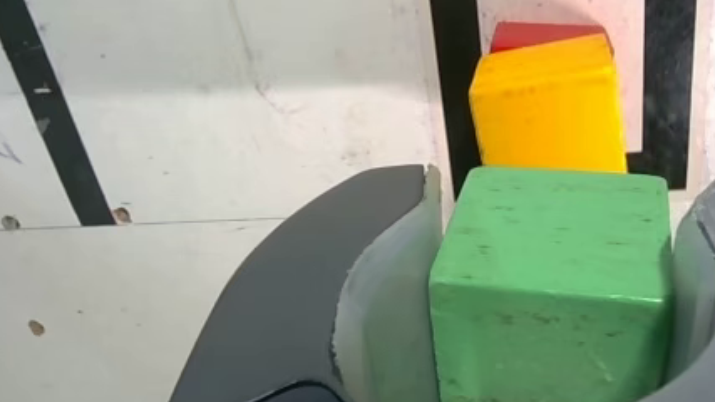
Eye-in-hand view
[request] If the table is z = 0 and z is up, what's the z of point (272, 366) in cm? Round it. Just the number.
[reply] 20
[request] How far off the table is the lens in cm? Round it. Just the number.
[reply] 26
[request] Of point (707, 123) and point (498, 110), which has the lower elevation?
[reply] point (707, 123)
